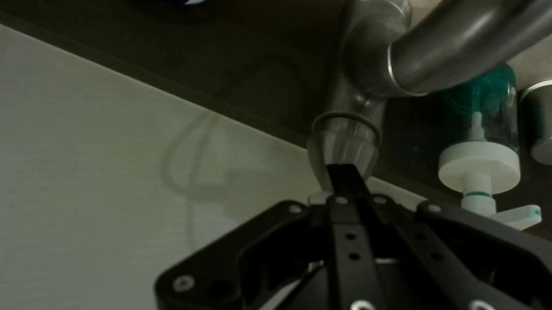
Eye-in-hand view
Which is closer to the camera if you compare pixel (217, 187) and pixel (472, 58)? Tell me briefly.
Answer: Should be pixel (472, 58).
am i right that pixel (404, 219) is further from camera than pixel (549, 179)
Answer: No
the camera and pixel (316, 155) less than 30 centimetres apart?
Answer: Yes
